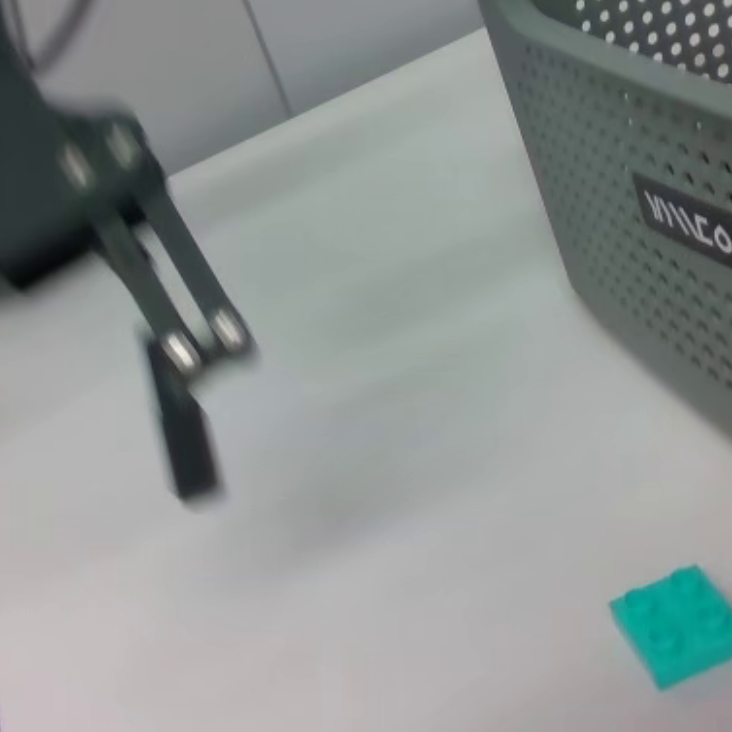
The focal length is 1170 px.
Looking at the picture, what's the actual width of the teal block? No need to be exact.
0.03 meters

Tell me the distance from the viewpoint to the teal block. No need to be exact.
0.37 meters

